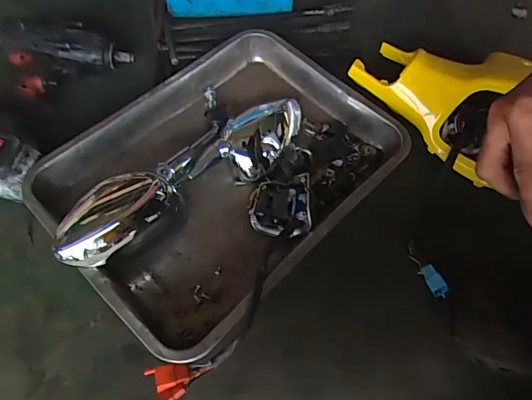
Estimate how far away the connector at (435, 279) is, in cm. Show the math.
Endpoints: (423, 265), (445, 297)
Actual span ≈ 4.2 cm
Span in the image = √((445 − 423)² + (297 − 265)²) = 39 px
Focal length ≈ 430 px
Distance = focal length × actual span ÷ span in the image = 430 × 4.2 ÷ 39 = 46.3 cm
